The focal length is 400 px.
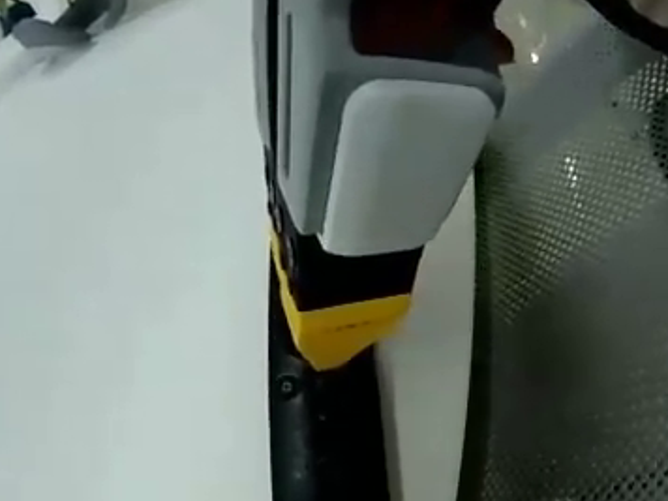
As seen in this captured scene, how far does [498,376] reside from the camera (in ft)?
0.464

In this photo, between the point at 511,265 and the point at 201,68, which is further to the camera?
the point at 201,68

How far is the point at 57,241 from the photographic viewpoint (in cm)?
19.1

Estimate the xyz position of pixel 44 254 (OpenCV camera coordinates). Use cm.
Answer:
(-16.7, -0.7, 18.6)

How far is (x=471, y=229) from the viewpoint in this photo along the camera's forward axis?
0.180m

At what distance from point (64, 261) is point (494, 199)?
22.8 cm

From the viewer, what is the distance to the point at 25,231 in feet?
0.655

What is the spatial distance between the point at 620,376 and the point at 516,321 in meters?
0.051

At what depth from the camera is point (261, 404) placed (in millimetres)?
135

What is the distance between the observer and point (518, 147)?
0.617 feet

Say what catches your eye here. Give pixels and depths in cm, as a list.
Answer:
- black remote control (325, 479): 9.9 cm
- white table (40, 376): 14.3 cm

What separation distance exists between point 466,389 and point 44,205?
267mm

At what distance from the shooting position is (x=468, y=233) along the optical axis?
7.03 inches

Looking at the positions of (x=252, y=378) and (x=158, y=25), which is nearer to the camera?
(x=252, y=378)

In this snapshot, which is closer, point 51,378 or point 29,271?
point 51,378

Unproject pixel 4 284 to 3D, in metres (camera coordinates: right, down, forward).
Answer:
(-0.196, 0.008, 0.177)

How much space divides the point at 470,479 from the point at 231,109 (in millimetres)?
247

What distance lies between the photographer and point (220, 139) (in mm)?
227
